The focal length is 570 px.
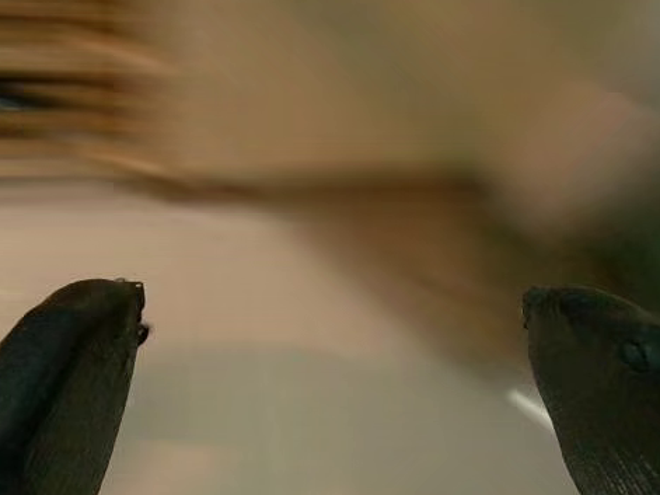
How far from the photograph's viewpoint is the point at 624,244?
958 mm

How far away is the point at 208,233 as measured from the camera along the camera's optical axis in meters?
0.815

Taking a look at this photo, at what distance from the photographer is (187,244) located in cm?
80.3

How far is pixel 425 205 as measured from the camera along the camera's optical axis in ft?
2.894

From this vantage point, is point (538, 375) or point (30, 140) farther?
point (30, 140)

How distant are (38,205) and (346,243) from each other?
458 millimetres

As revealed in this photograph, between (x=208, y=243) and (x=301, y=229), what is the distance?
5.51 inches

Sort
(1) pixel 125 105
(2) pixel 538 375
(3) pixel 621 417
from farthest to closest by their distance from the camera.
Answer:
(1) pixel 125 105 → (2) pixel 538 375 → (3) pixel 621 417

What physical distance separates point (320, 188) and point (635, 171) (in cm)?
46.6

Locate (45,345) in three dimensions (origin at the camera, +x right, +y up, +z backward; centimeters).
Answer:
(-3.5, -1.2, -6.6)

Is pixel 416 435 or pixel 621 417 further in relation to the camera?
pixel 416 435

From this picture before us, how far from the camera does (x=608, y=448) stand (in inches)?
3.06

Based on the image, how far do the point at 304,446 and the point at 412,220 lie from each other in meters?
0.363

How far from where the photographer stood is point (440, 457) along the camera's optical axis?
0.794 metres

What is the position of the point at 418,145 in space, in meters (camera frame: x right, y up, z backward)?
(0.126, 0.148, -0.826)

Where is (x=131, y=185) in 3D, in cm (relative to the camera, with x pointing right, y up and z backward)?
(-30.2, 9.3, -83.1)

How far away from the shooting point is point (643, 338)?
74 mm

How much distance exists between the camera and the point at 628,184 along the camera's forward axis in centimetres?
88.7

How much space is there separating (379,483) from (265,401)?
19.3 centimetres

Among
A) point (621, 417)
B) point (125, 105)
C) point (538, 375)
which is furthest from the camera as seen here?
point (125, 105)

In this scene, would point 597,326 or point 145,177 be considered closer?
point 597,326

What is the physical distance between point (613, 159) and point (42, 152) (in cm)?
83.8

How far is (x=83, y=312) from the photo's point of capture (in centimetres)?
7.4
